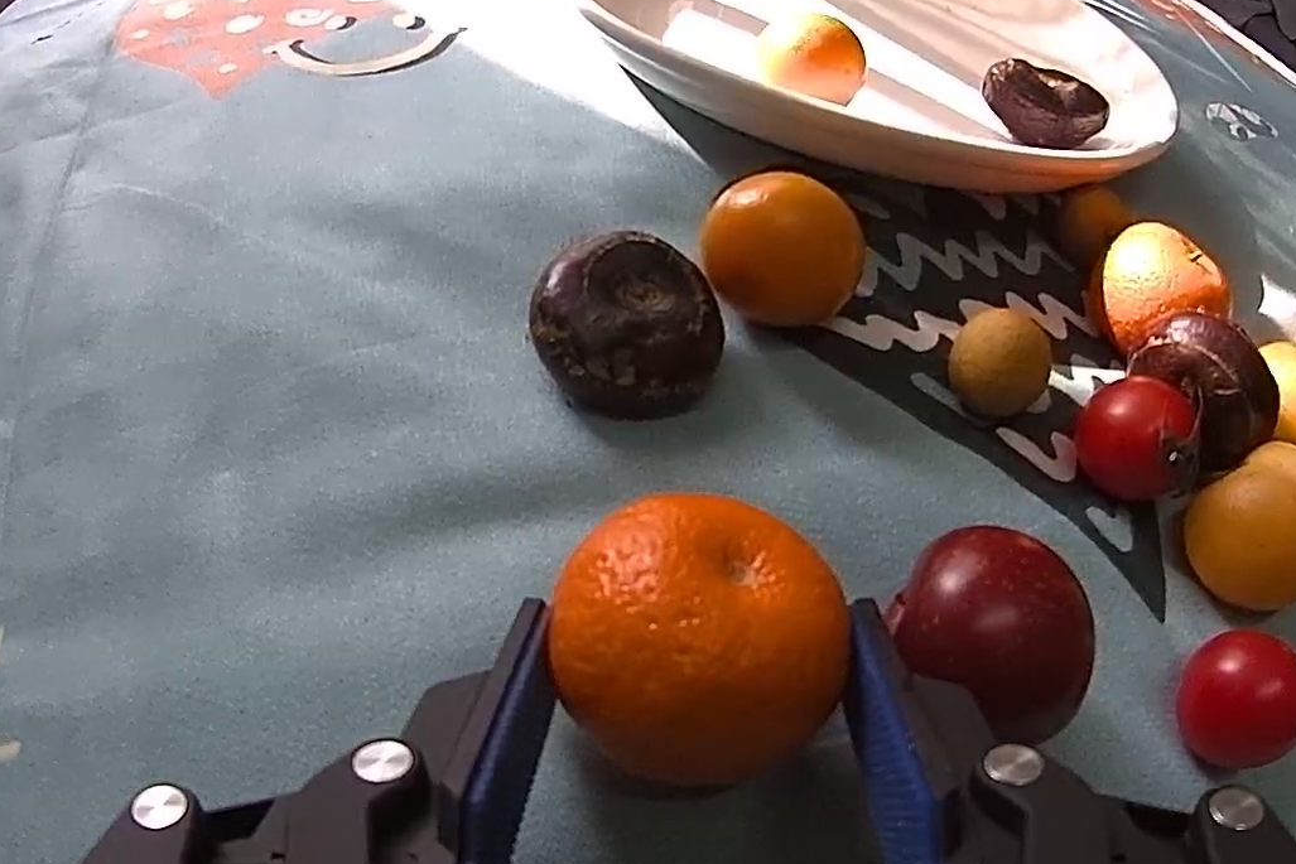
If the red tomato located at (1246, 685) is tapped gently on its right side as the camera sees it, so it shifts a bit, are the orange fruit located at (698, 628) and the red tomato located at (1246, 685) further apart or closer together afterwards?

Closer together

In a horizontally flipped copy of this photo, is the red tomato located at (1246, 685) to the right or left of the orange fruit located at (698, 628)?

Left

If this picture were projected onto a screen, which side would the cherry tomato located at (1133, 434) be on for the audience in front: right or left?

Right

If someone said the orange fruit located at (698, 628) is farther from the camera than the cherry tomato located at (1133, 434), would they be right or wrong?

Wrong

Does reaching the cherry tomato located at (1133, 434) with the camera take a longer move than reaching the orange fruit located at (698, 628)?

Yes

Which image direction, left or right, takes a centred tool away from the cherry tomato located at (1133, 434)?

Left

